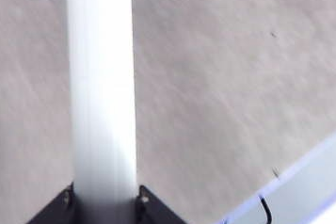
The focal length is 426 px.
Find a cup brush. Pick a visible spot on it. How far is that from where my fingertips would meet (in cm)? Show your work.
Where the fingertips would meet: pixel (105, 200), depth ≈ 13.3 cm
Cup brush: pixel (101, 105), depth ≈ 11.4 cm
Forward = object depth − fingertip depth = 11.4 − 13.3 = -1.9 cm
Right of the fingertips ≈ -0.1 cm
Down from the fingertips ≈ -2.9 cm
Straight-line distance = √(forward² + right² + down²) = √((-1.9)² + (-0.1)² + (-2.9)²) = 3.5 cm
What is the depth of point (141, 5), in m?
0.41
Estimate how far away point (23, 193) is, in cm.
30.7
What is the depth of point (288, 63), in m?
0.47
